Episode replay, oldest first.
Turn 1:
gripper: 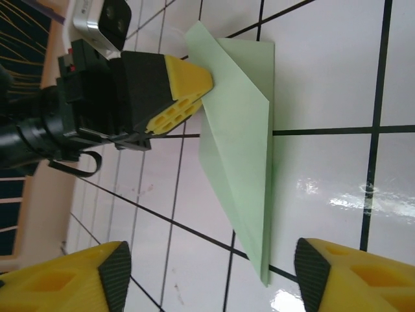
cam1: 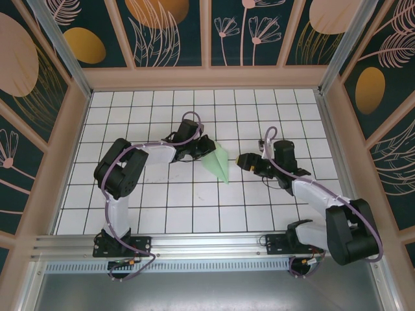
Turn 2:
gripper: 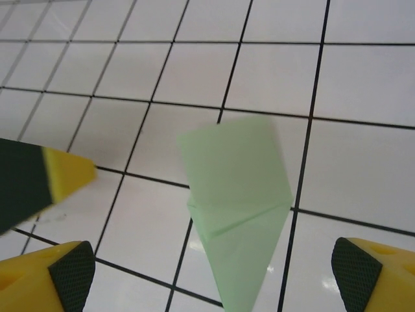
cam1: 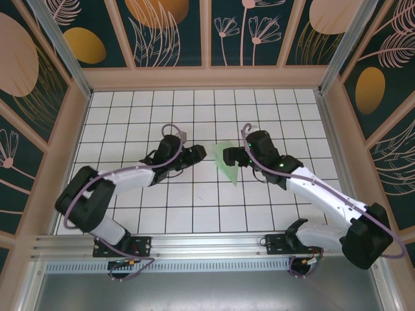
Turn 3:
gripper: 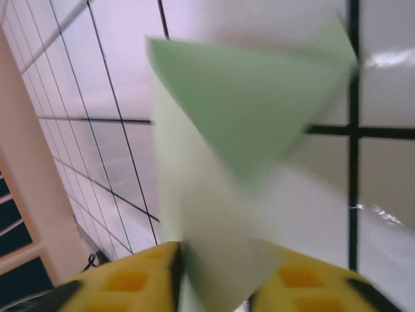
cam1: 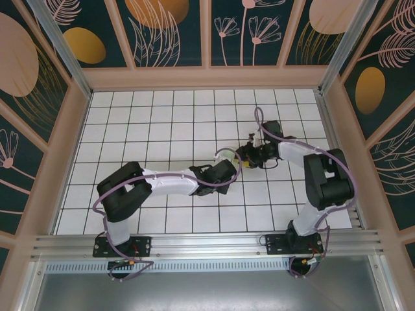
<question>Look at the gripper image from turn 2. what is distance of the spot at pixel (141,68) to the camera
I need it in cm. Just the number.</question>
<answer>36.5</answer>
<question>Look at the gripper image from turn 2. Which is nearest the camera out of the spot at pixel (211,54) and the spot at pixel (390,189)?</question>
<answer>spot at pixel (390,189)</answer>
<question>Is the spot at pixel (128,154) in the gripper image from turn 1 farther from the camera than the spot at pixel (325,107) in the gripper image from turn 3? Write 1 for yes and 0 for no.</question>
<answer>1</answer>
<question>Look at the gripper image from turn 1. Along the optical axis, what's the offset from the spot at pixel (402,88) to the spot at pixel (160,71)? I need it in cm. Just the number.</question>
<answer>4.6</answer>
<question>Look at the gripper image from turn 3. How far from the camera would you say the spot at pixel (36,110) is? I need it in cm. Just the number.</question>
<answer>58.9</answer>
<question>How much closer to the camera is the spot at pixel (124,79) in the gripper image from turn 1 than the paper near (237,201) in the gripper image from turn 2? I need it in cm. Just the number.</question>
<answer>7.3</answer>
